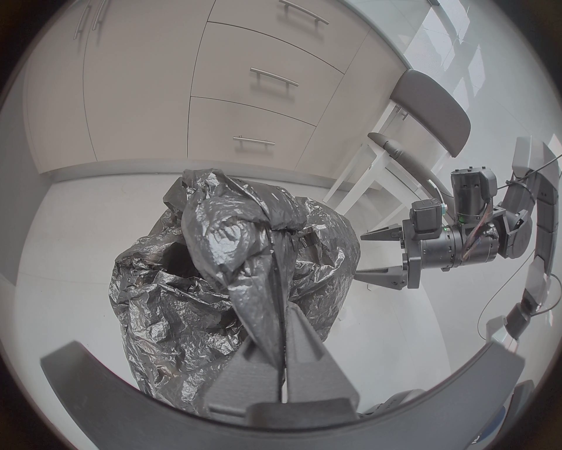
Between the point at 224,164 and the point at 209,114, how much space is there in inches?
9.05

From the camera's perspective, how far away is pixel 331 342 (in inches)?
15.09

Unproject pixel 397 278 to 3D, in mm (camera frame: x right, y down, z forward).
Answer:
(141, 65, 149)

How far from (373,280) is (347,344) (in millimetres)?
402

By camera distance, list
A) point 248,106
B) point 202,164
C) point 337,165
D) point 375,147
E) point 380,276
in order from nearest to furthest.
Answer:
point 380,276 < point 375,147 < point 248,106 < point 202,164 < point 337,165

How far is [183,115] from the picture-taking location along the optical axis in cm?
35.1

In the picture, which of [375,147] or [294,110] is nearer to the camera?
[375,147]

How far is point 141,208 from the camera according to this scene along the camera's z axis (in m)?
0.41

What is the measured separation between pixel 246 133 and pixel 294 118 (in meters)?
0.18

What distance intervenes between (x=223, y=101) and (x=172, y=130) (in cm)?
18.9

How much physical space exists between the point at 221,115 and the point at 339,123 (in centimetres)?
45.3

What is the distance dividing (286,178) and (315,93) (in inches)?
17.22

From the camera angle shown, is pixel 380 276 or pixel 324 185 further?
pixel 324 185

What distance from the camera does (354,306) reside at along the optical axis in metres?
0.49

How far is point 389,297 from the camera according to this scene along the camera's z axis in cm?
58.1

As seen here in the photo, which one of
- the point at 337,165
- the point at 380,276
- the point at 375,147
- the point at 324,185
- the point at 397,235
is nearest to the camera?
the point at 380,276

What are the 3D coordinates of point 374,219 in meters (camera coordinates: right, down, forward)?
(0.649, -0.040, 0.946)

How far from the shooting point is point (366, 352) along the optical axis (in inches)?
15.23

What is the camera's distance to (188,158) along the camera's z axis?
47.7 centimetres

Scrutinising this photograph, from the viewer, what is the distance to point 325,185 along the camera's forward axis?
2.940 ft

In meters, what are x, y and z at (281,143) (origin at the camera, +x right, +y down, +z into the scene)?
(0.002, -0.318, 0.549)

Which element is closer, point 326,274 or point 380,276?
point 326,274

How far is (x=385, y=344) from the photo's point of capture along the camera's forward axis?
42.4 cm
